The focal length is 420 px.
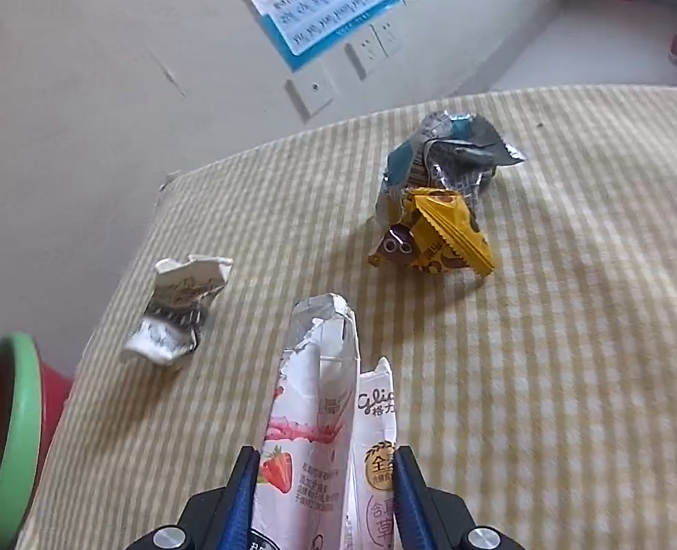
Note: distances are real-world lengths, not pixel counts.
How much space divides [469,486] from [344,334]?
0.273 feet

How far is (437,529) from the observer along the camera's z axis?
7.2cm

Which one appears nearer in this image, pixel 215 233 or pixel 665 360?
pixel 665 360

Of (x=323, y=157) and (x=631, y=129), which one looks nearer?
(x=631, y=129)

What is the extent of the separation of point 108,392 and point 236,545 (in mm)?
240

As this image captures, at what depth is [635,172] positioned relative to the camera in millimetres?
203

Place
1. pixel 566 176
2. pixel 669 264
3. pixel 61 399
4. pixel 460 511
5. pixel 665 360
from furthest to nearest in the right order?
1. pixel 61 399
2. pixel 566 176
3. pixel 669 264
4. pixel 665 360
5. pixel 460 511

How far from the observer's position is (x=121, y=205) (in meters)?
0.556

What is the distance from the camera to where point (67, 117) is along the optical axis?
0.458 meters

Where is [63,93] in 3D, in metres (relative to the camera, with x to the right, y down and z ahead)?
(-0.359, -0.268, 0.442)

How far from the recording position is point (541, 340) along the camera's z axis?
0.167 m

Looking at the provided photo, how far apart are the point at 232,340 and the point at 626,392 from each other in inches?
8.22

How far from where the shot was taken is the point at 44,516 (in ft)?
0.702

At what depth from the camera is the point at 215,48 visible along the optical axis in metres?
0.585

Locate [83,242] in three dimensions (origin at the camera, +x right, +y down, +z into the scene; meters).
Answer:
(-0.362, -0.062, 0.525)

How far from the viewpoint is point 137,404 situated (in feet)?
0.792

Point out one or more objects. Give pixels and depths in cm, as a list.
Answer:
- cloth (630,443): 12.3 cm
- paper (179,307): 24.0 cm

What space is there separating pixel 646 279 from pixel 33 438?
1.370 ft
